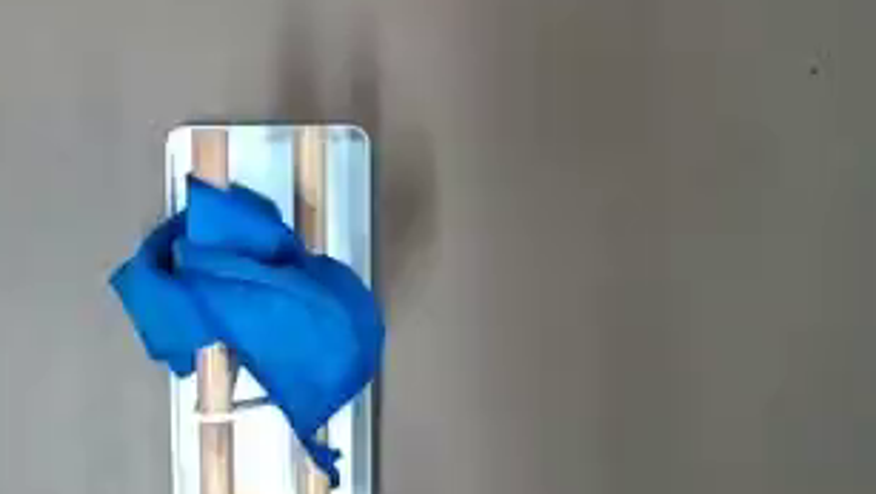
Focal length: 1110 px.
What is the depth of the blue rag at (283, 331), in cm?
46.4
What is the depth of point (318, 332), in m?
0.45
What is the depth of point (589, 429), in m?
0.61
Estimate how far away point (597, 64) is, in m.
0.59
